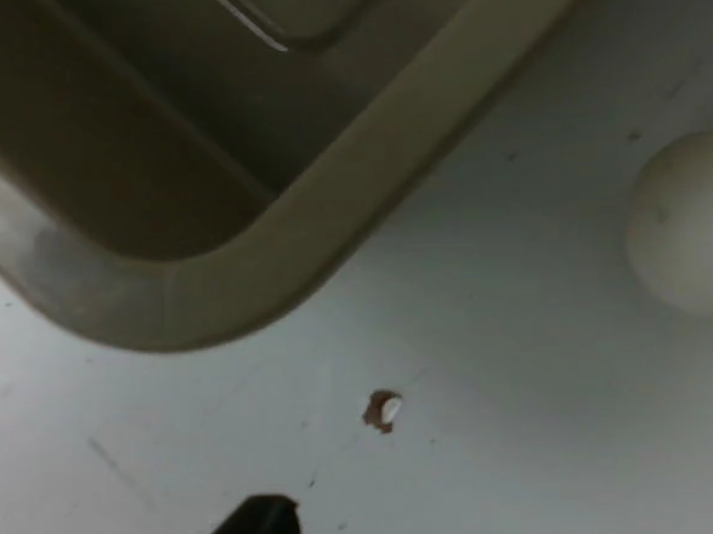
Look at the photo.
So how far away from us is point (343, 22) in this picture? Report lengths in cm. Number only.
27.7
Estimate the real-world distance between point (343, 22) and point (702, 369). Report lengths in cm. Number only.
12.2
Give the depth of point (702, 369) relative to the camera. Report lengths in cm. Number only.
24.5
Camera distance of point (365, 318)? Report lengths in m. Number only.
0.262
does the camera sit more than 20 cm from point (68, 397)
Yes
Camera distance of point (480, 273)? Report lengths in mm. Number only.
259
